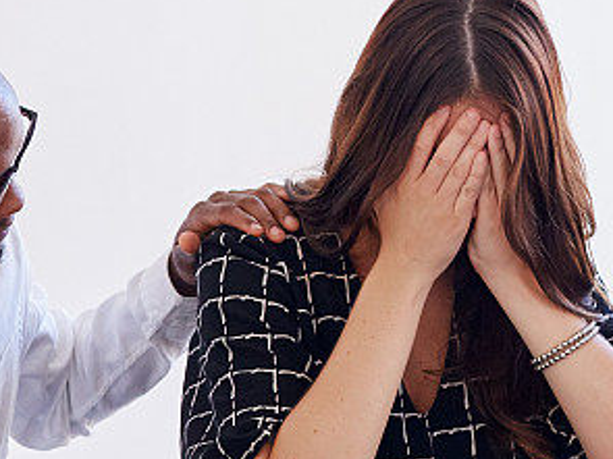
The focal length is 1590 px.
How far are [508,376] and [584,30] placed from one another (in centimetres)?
255

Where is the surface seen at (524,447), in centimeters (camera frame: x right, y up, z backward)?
(26, -26, -192)

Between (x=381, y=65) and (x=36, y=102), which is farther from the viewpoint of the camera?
(x=36, y=102)

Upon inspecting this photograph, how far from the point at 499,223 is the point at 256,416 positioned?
1.21 ft

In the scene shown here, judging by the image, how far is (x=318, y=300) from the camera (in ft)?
6.29

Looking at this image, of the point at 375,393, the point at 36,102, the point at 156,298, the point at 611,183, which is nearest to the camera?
the point at 375,393

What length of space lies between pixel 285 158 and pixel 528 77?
1937 millimetres

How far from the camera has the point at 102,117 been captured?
3.47 meters

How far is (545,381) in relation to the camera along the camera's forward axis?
6.37 ft

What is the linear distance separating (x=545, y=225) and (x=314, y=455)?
1.35ft

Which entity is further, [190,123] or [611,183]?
[611,183]

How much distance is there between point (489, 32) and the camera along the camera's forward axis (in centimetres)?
186

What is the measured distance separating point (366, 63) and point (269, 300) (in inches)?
12.1

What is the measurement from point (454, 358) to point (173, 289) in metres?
0.38

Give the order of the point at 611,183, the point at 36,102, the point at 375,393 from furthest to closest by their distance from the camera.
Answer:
the point at 611,183 > the point at 36,102 > the point at 375,393

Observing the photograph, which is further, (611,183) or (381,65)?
(611,183)

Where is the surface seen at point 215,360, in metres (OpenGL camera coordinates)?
(-0.10, -0.15, -1.83)

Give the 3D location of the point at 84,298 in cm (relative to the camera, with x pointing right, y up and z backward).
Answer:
(-48, -15, -347)

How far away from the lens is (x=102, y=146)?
3480mm

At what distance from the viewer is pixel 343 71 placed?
387 centimetres

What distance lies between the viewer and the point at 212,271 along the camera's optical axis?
1.88 meters

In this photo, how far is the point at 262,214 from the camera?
194 cm

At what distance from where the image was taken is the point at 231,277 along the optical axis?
1.87 metres
